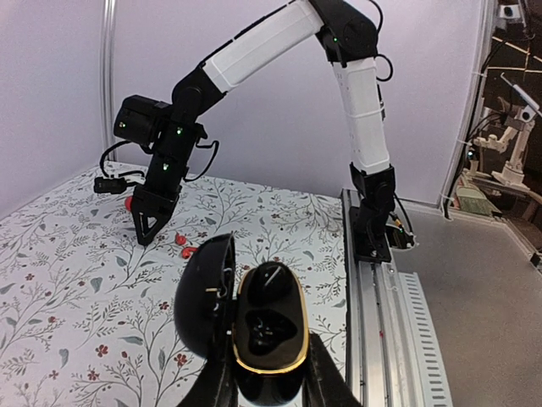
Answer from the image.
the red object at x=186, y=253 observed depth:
44.7 cm.
